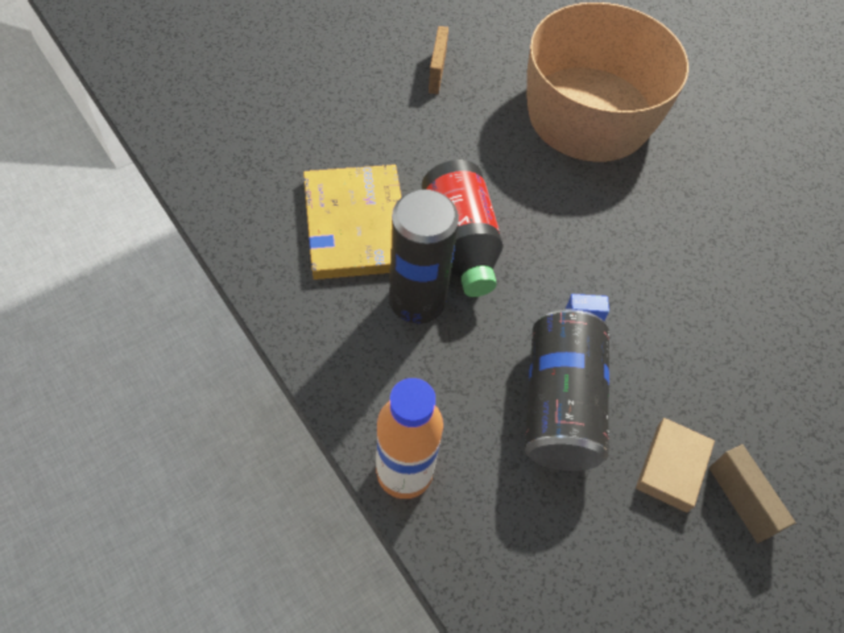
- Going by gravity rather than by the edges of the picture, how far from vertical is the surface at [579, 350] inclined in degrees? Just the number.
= 88
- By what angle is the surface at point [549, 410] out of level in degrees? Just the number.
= 38
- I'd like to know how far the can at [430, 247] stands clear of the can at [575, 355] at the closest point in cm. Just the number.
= 8.2
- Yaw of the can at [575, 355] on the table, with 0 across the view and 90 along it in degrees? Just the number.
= 83
